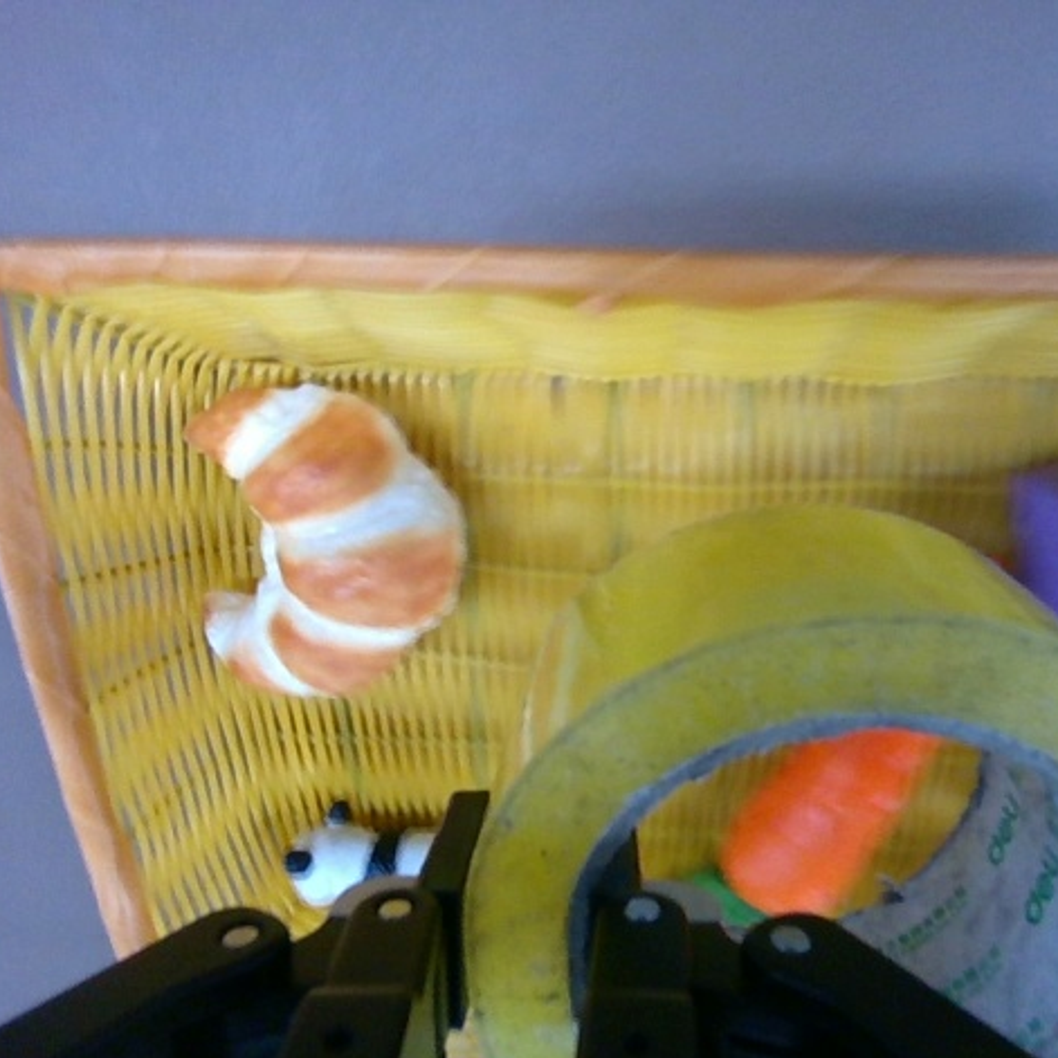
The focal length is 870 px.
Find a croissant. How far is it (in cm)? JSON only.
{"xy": [326, 540], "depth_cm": 24.0}
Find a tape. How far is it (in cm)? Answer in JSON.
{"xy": [836, 652], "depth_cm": 11.2}
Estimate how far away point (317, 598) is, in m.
0.245
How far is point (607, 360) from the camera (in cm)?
25.5
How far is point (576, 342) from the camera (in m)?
0.242
